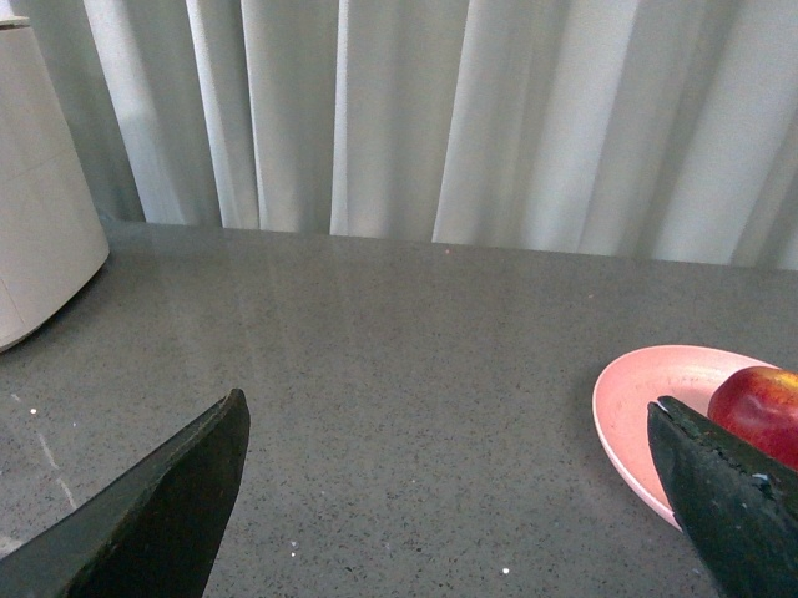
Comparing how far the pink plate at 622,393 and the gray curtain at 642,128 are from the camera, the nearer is the pink plate.
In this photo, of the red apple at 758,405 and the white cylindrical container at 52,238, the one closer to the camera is the red apple.
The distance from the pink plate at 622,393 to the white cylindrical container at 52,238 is 0.603 meters.
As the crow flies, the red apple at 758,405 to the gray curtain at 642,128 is 0.398 meters.
